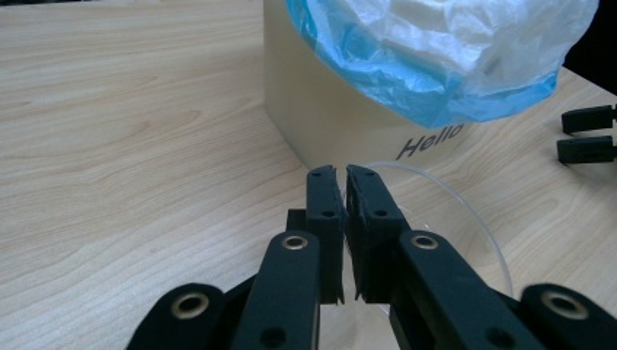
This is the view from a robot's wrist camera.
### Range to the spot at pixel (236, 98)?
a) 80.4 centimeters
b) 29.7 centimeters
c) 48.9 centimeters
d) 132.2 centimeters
b

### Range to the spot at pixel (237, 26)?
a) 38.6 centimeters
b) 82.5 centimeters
a

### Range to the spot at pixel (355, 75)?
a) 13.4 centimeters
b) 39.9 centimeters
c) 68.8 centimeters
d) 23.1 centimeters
a

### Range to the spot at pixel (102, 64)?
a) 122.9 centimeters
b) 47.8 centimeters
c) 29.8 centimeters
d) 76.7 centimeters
c

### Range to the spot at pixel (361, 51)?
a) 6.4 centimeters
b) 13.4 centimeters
b

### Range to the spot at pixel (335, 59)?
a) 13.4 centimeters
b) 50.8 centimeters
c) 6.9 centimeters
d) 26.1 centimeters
a

